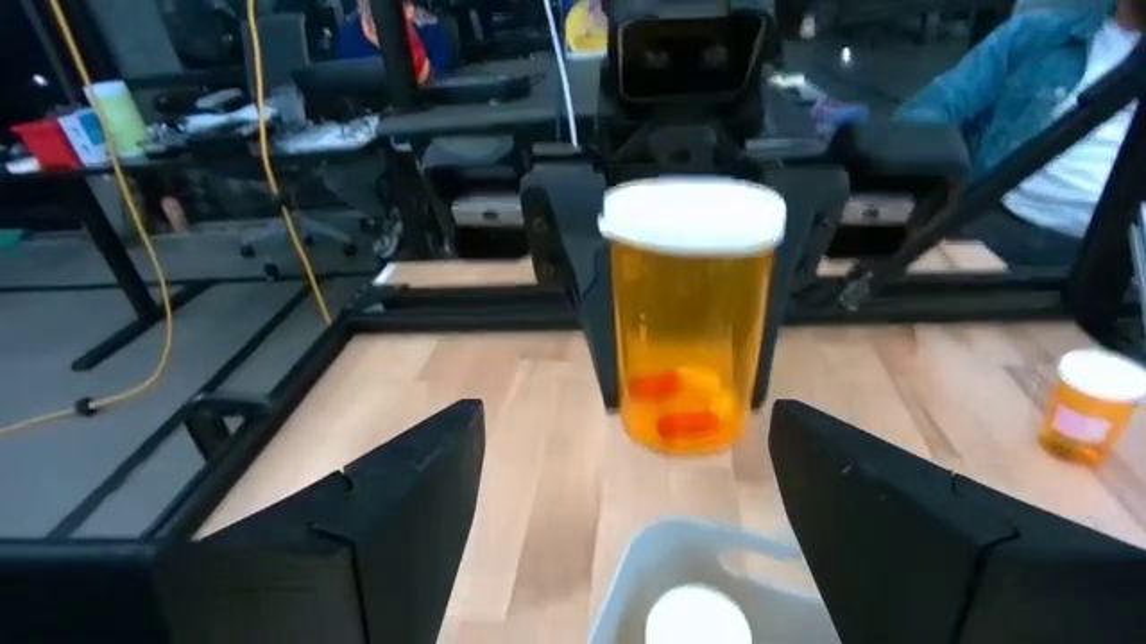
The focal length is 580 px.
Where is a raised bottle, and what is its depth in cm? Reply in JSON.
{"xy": [690, 313], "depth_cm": 13.3}
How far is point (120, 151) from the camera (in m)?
1.469
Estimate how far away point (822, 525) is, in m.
0.099
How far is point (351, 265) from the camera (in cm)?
217.5
